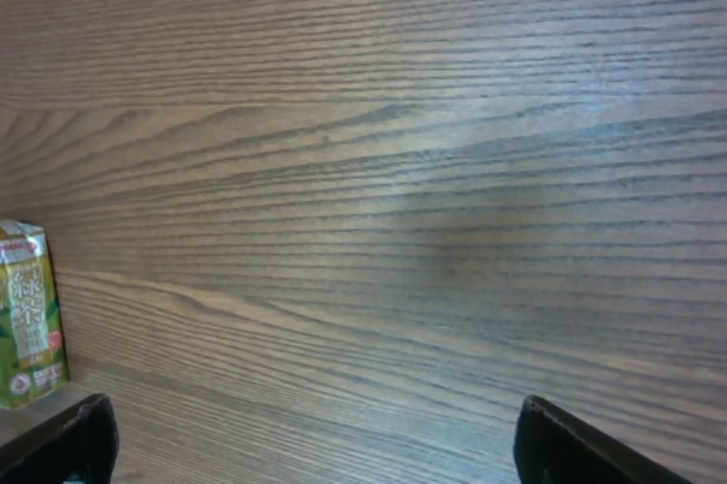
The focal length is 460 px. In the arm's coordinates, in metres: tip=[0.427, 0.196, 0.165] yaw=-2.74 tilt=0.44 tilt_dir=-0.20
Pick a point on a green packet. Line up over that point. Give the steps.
Green packet: pixel (0, 256)
Going straight down, the gripper lands at: (429, 264)
Error right in the image ≈ -0.292 m
Error up in the image ≈ -0.012 m
Image right, in the arm's axes = (cos(yaw), sin(yaw)) = (cos(-2.74), sin(-2.74)) = (-0.920, -0.391)
Image up, in the arm's axes = (-sin(yaw), cos(yaw)) = (0.391, -0.920)
Move = error right · image right + error up · image up = -0.292 · (-0.920, -0.391) + (-0.012) · (0.391, -0.920) = (0.264, 0.125) m
Goal = tip + move = (0.427, 0.196) + (0.264, 0.125) = (0.691, 0.321) m
Distance to move = √(0.264² + 0.125²) = 0.292 m
Already lined up (within 0.02 m)? 0.292 ≥ 0.02, so no
